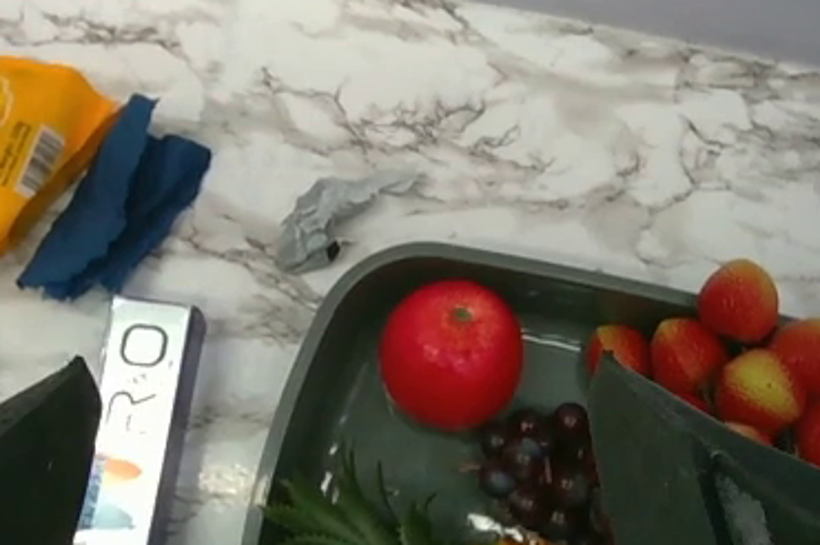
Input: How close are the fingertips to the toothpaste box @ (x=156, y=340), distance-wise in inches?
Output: 13.9 inches
